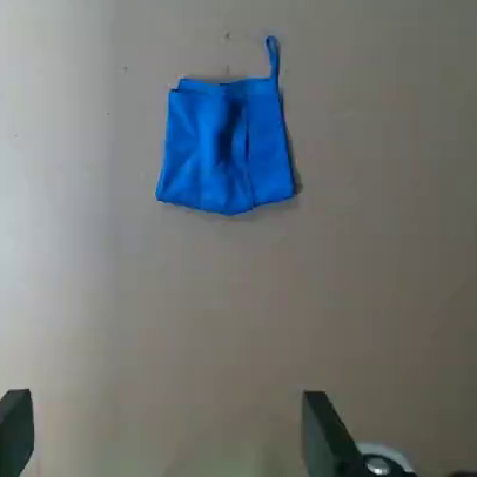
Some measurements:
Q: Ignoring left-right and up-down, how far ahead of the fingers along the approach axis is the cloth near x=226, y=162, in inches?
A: 15.4 inches.
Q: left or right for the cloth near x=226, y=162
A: Should be right.
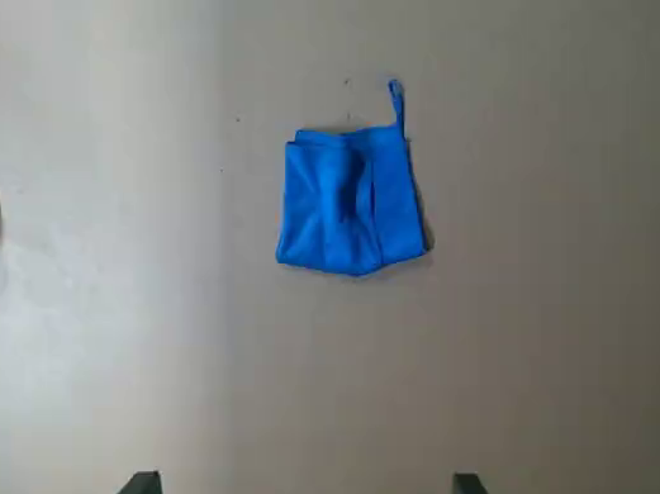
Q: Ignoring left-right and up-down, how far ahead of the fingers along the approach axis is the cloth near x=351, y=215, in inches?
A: 15.4 inches.
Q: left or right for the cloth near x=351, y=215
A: Should be right.
